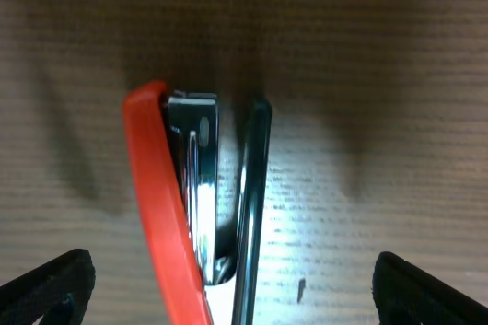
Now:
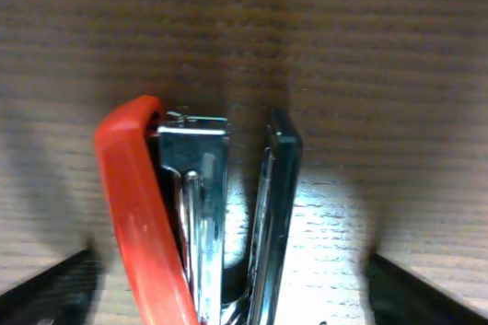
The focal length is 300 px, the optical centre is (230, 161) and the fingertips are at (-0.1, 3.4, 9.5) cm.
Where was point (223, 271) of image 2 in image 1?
[216, 232]
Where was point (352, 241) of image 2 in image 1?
[320, 202]
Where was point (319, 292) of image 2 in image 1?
[297, 250]
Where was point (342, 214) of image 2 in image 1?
[311, 178]
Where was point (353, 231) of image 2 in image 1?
[320, 193]
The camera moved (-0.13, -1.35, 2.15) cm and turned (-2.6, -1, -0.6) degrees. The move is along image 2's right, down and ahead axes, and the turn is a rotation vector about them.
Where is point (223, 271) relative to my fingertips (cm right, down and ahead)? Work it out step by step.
In image 1: (216, 232)
Lens distortion: small
With the camera's turn undone = (216, 232) rotated by (2.6, 1, 0.6) degrees = (221, 218)
Disparity in y = 218 - 271 = -53 px
Pixels from centre = 218 - 161 = 57 px
Depth = (focal length * move down - pixels from centre * move ahead) / disparity = (300 * (-1.35) - 57 * 2.15) / (-53) = (-405 - 122.55) / (-53) = -527.55 / (-53) = 10.0 cm
Right of the camera = (x - centre x) * depth / focal length = (223 - 230) * 10.0 / 300 = -0.2 cm
Down from the camera = (y - centre y) * depth / focal length = (271 - 161) * 10.0 / 300 = 3.7 cm
From the fingertips = (right, down, depth) - fingertips = (-0.2, 3.7, 10.0) - (-0.1, 3.4, 9.5) = (-0.1, 0.3, 0.5) cm
Would the fingertips close on that exact spot? yes
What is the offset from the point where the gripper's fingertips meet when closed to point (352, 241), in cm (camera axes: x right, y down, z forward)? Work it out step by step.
In image 1: (320, 202)
Lens distortion: small
With the camera's turn undone = (320, 202) rotated by (2.6, 1, 0.6) degrees = (325, 189)
Disparity in y = 189 - 241 = -52 px
Pixels from centre = 189 - 161 = 28 px
Depth = (focal length * move down - pixels from centre * move ahead) / disparity = (300 * (-1.35) - 28 * 2.15) / (-52) = (-405 - 60.2) / (-52) = -465.2 / (-52) = 8.9 cm
Right of the camera = (x - centre x) * depth / focal length = (352 - 230) * 8.9 / 300 = 3.6 cm
Down from the camera = (y - centre y) * depth / focal length = (241 - 161) * 8.9 / 300 = 2.4 cm
From the fingertips = (right, down, depth) - fingertips = (3.6, 2.4, 8.9) - (-0.1, 3.4, 9.5) = (3.7, -1.0, -0.6) cm
Would the fingertips close on that exact spot? maybe
